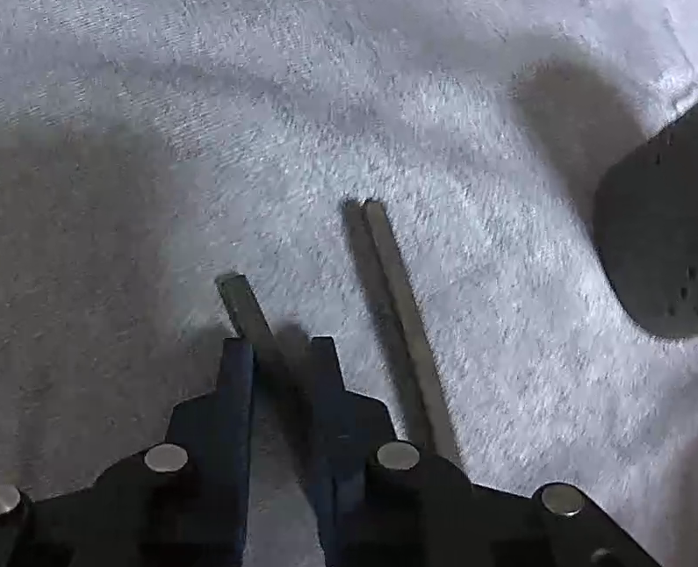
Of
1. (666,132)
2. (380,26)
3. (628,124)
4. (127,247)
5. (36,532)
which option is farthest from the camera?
(628,124)

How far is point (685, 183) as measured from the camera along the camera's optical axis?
0.138m

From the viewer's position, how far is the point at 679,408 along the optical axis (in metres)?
0.170

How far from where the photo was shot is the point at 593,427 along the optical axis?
15.7 cm

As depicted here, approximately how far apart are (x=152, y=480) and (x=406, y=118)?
132 millimetres

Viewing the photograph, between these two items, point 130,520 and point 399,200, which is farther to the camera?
point 399,200

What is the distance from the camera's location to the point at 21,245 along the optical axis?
4.70 inches

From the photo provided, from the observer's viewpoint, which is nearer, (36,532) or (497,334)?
(36,532)

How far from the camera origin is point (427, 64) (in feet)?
0.577

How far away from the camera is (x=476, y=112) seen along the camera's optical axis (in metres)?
0.176

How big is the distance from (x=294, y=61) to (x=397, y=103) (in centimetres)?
3.6

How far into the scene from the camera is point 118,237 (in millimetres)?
128

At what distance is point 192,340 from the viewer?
128 mm

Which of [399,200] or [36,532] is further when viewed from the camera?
[399,200]

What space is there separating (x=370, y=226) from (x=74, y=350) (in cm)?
8.5

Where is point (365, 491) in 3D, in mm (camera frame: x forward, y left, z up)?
(83, -3, -34)

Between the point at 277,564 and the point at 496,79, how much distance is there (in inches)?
6.80

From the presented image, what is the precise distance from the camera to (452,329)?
15.0 centimetres

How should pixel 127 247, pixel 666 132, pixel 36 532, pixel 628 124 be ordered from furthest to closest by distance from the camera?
pixel 628 124 → pixel 666 132 → pixel 127 247 → pixel 36 532

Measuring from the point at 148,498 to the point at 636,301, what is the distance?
0.161 m

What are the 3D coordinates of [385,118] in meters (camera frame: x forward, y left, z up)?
(0.163, -0.012, 0.051)

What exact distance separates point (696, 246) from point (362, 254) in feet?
0.336

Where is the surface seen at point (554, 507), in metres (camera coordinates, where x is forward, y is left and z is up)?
(0.076, -0.033, -0.036)
